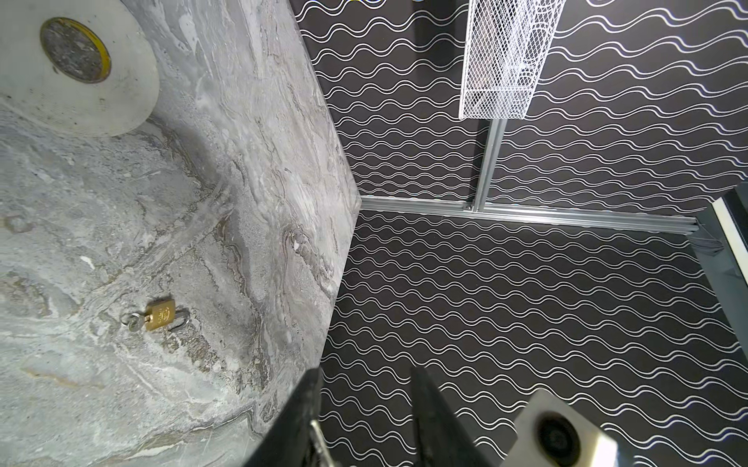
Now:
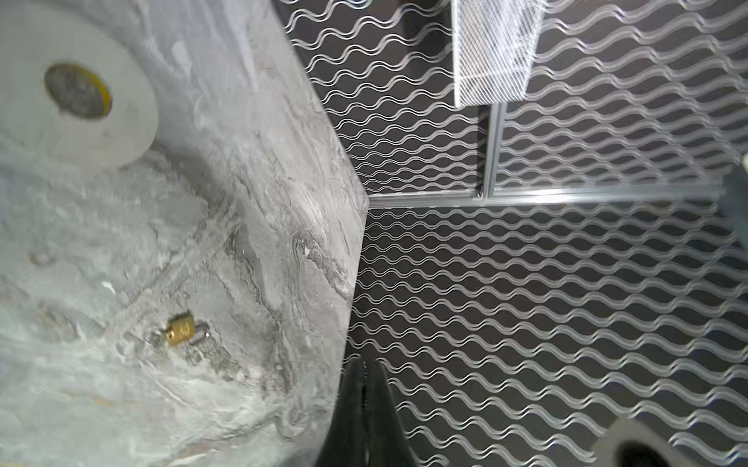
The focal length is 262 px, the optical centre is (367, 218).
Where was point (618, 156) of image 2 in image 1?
[604, 184]
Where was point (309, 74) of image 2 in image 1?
[315, 66]
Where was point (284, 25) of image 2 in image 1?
[295, 13]
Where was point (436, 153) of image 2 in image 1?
[432, 162]
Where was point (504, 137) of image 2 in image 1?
[500, 153]
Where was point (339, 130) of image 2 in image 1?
[339, 127]
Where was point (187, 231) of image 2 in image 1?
[177, 212]
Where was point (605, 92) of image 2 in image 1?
[599, 121]
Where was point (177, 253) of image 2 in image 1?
[164, 234]
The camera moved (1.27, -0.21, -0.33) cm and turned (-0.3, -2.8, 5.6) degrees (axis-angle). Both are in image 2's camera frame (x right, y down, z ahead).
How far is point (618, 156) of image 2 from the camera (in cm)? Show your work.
In image 1: (604, 184)
Lens distortion: small
Without the rotation = (604, 184) rotated by (0.3, 2.8, -5.6) degrees = (624, 156)
Parallax in x = 624 - 618 = 6 px, too small to triangulate
Depth ≈ 66.0 cm
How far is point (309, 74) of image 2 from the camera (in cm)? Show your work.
In image 1: (315, 66)
Lens distortion: small, but non-square pixels can throw off triangulation
Depth ≈ 60.5 cm
